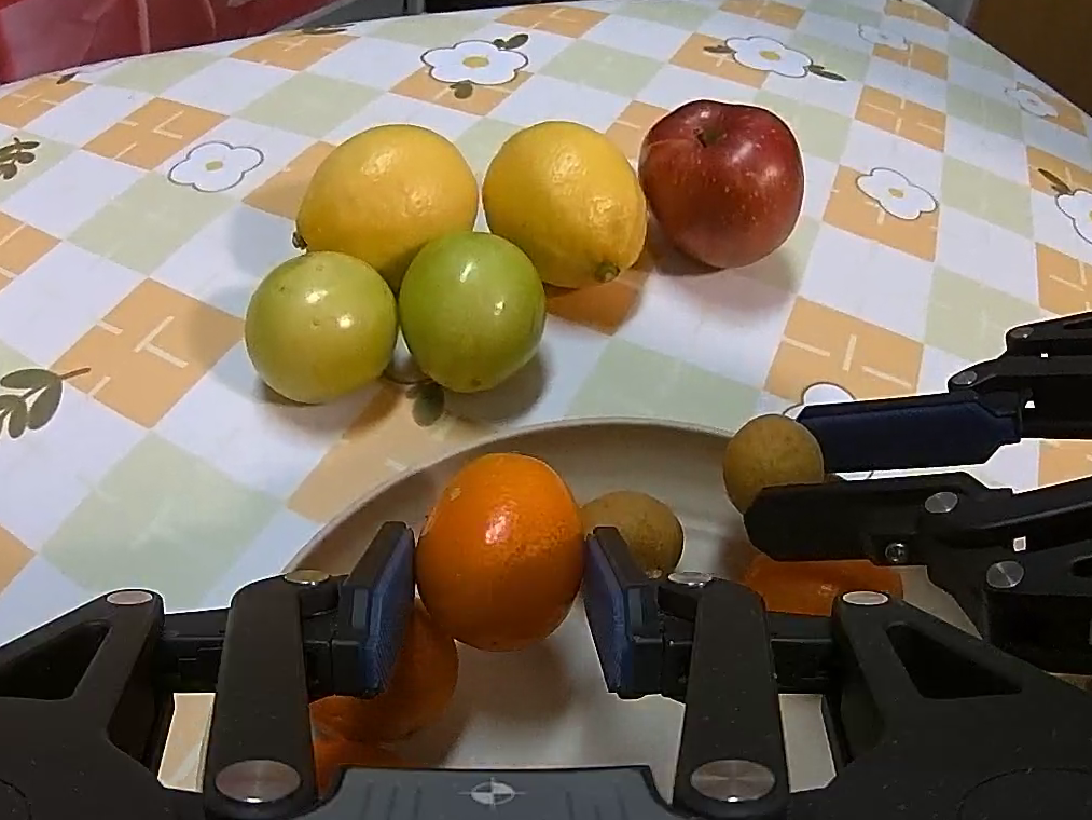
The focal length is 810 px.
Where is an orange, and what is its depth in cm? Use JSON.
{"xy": [501, 552], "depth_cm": 14.7}
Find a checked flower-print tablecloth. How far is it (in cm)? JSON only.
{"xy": [27, 229], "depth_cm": 31.1}
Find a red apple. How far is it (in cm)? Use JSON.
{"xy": [722, 186], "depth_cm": 26.6}
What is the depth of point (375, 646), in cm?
10.7
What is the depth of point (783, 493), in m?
0.17
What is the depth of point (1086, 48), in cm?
67.1
